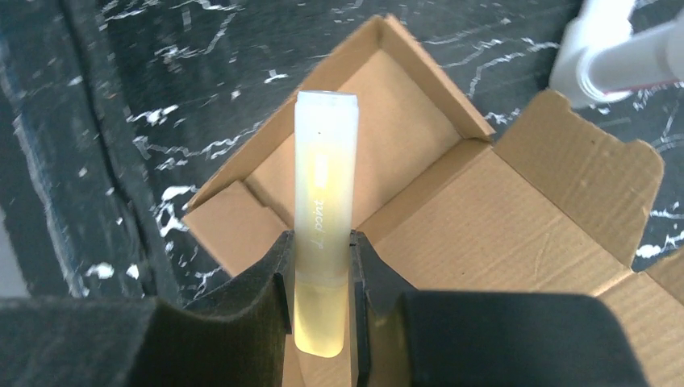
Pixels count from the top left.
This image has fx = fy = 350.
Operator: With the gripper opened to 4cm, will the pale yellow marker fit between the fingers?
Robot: yep
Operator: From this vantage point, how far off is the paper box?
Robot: 17.7cm
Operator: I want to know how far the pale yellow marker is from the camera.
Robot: 12.1cm
